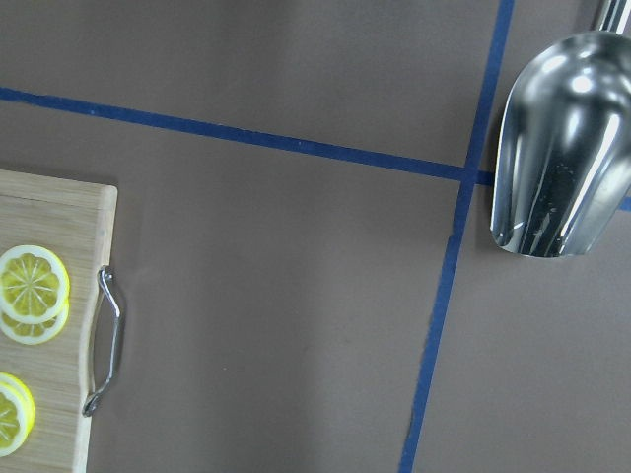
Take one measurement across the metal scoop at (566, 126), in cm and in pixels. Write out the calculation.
Real span ~ 14.5 cm
Opposite edges: (556, 256), (574, 34)
Apparent span = sqrt((574 - 556)**2 + (256 - 34)**2) = 223 px
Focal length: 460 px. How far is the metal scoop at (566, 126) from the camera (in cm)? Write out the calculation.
Depth = focal length * real span / apparent span = 460 * 14.5 / 223 = 29.9 cm
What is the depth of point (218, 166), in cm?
34.5
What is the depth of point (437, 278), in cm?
33.8
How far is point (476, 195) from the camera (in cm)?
33.2
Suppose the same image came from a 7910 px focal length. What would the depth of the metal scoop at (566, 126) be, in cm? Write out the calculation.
Depth = focal length * real span / apparent span = 7910 * 14.5 / 223 = 514.3 cm
